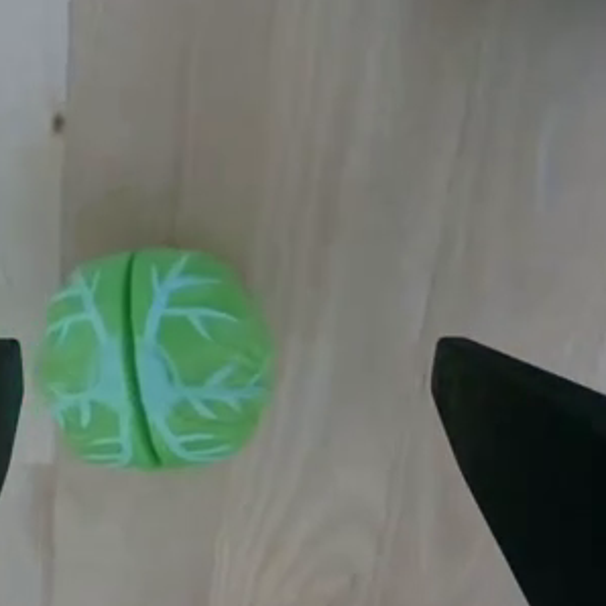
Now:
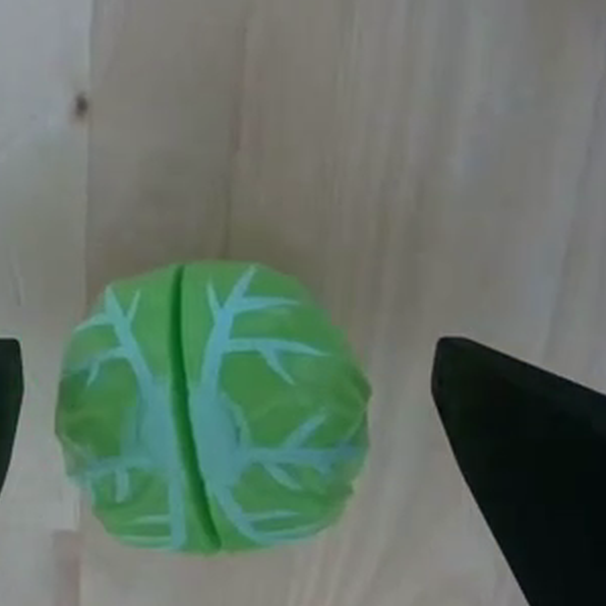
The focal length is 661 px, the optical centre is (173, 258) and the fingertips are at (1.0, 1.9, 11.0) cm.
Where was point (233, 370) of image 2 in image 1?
[167, 330]
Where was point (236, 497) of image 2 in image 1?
[169, 424]
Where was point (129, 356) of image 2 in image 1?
[91, 319]
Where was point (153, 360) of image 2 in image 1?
[109, 323]
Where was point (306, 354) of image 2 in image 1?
[222, 319]
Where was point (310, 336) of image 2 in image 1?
[226, 306]
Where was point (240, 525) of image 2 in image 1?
[173, 446]
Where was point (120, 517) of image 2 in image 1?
[83, 440]
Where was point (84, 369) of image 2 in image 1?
[57, 328]
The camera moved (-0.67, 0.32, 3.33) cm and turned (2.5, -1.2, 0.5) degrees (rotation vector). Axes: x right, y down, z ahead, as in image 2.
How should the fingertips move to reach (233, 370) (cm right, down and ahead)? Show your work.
Same point in image 1: (167, 330)
Lens distortion: small
Without the rotation = (167, 330) rotated by (-2.5, 1.2, -0.5) degrees = (182, 359)
Shift in x = 182 − 233 = -51 px
Pixels from centre = 182 − 173 = 9 px
Depth = (focal length × move right − pixels from centre × move ahead) ÷ shift = (661 × (-0.67) − 9 × 3.33) ÷ (-51) = (-442.87 − 29.97) ÷ (-51) = -472.84 ÷ (-51) = 9.3 cm
Right of the camera = (x − centre x) × depth ÷ focal length = (233 − 173) × 9.3 ÷ 661 = 0.8 cm
Down from the camera = (y − centre y) × depth ÷ focal length = (370 − 258) × 9.3 ÷ 661 = 1.6 cm
From the fingertips = (right, down, depth) − fingertips = (0.8, 1.6, 9.3) − (1.0, 1.9, 11.0) = (-0.2, -0.3, -1.7) cm
Is that point where the fingertips would close? yes
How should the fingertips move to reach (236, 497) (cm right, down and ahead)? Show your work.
Same point in image 1: (169, 424)
Lens distortion: small
Without the rotation = (169, 424) rotated by (-2.5, 1.2, -0.5) degrees = (184, 455)
Shift in x = 184 − 236 = -52 px
Pixels from centre = 184 − 173 = 11 px
Depth = (focal length × move right − pixels from centre × move ahead) ÷ shift = (661 × (-0.67) − 11 × 3.33) ÷ (-52) = (-442.87 − 36.63) ÷ (-52) = -479.5 ÷ (-52) = 9.2 cm
Right of the camera = (x − centre x) × depth ÷ focal length = (236 − 173) × 9.2 ÷ 661 = 0.9 cm
Down from the camera = (y − centre y) × depth ÷ focal length = (497 − 258) × 9.2 ÷ 661 = 3.3 cm
From the fingertips = (right, down, depth) − fingertips = (0.9, 3.3, 9.2) − (1.0, 1.9, 11.0) = (-0.1, 1.4, -1.8) cm
Is that point where the fingertips would close? yes
